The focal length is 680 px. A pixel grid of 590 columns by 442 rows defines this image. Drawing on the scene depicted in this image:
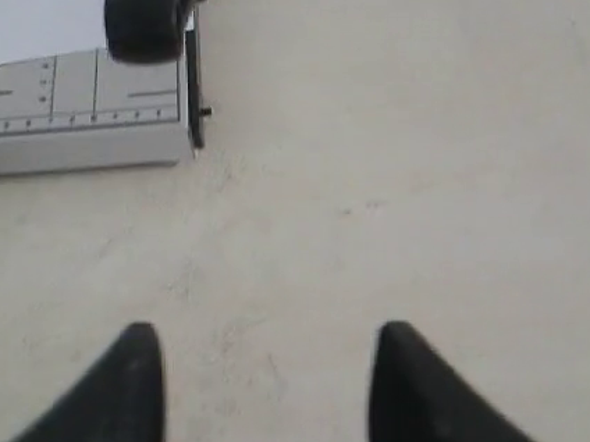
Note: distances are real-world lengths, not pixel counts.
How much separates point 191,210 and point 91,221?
49 millimetres

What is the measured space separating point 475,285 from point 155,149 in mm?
163

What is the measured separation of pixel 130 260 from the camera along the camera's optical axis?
0.324 m

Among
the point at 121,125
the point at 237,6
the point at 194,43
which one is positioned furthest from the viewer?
the point at 237,6

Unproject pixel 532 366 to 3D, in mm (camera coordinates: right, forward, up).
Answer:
(101, 302, -62)

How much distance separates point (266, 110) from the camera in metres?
0.359

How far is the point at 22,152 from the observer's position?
319mm

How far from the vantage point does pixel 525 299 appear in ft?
1.030

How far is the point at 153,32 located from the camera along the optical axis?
0.162 metres

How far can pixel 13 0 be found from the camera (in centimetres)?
34.4

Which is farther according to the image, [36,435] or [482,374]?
[482,374]

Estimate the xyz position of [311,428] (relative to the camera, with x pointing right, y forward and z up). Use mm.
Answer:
(7, 292, -86)

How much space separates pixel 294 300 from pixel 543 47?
0.642 ft

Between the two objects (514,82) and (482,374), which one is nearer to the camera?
(482,374)

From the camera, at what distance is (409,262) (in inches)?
12.68

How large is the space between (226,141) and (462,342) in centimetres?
15.1

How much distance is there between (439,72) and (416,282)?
0.394ft

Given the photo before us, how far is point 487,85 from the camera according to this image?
1.190 ft

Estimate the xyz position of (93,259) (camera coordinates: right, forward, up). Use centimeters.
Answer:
(-9.6, 32.5, -1.8)

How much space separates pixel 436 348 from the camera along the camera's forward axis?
0.305 meters

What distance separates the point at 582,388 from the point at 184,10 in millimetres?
230

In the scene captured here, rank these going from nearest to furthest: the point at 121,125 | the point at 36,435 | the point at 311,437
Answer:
the point at 36,435 → the point at 311,437 → the point at 121,125

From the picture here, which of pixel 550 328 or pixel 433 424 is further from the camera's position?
pixel 550 328
